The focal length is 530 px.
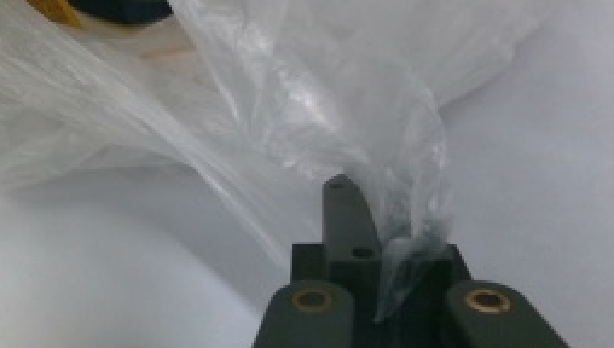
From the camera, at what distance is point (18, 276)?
16.1 cm

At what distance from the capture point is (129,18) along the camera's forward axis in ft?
0.435

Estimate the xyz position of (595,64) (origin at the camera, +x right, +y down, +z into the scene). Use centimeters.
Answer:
(9.7, -3.7, 17.4)

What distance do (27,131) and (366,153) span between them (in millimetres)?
105

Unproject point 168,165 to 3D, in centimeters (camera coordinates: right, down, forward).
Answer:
(-4.5, -0.3, 17.1)

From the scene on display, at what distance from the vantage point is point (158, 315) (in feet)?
0.482

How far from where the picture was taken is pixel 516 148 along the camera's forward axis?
16.3cm

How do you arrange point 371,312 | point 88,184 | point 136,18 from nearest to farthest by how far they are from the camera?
point 371,312, point 136,18, point 88,184

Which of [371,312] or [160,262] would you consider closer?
[371,312]

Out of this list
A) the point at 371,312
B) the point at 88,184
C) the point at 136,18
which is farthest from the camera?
the point at 88,184

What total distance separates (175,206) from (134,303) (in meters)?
0.032

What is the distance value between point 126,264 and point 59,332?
26mm

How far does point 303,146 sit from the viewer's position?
0.122 m

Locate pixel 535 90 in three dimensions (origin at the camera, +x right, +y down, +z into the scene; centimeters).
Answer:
(7.6, -2.8, 17.4)

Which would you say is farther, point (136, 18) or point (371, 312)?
point (136, 18)

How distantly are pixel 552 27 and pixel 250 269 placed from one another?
5.41 inches

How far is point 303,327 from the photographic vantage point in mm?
63

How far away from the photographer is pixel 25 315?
0.153 m

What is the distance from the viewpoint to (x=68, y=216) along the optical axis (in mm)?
170

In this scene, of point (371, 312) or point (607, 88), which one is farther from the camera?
point (607, 88)

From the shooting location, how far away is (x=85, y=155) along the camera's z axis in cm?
16.5

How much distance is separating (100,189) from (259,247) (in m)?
0.061

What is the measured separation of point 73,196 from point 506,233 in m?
0.135
